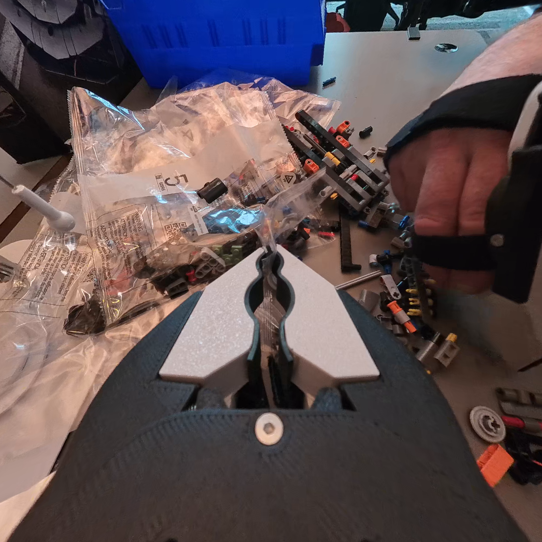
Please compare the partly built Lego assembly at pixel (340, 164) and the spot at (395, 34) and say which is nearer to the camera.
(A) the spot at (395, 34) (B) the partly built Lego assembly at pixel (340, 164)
B

